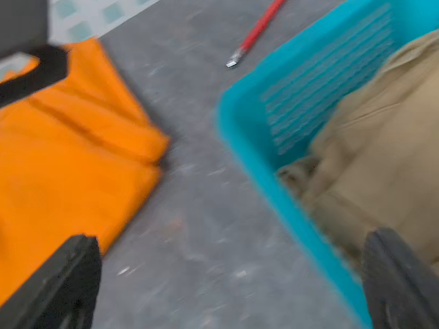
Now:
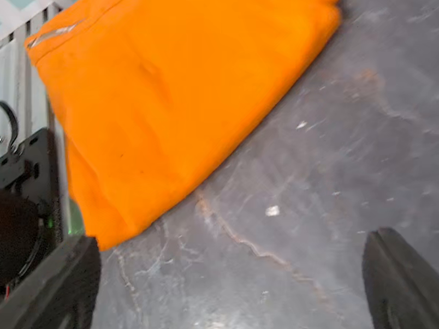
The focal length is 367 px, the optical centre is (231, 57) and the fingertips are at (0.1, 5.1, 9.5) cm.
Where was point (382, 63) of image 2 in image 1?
[188, 211]
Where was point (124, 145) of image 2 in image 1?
out of view
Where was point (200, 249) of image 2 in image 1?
out of view
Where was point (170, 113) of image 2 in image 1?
[5, 270]
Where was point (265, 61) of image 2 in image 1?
[95, 216]
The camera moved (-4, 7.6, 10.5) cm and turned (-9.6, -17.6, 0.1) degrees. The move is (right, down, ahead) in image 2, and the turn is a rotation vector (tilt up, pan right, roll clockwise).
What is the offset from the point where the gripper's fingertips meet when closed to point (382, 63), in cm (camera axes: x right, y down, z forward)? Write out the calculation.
Same point in image 1: (188, 211)
Lens distortion: small, but non-square pixels can throw off triangulation
Estimated depth ≈ 27.3 cm
Right of the camera = (x - centre x) * depth / focal length = (382 - 231) * 27.3 / 367 = 11.2 cm
Down from the camera = (y - centre y) * depth / focal length = (63 - 57) * 27.3 / 367 = 0.4 cm
From the fingertips = (right, down, depth) - fingertips = (11.2, 0.4, 27.3) - (0.1, 5.1, 9.5) = (11.1, -4.7, 17.8) cm
Between the fingers? no
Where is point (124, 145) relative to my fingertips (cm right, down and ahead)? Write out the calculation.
Same point in image 1: out of view, so can't triangulate
Estimated depth ≈ 29.5 cm
Right of the camera ≈ -8.6 cm
Down from the camera ≈ 6.6 cm
From the fingertips = (right, down, depth) - fingertips = (-8.6, 6.6, 29.5) - (0.1, 5.1, 9.5) = (-8.7, 1.5, 20.0) cm
Between the fingers? no
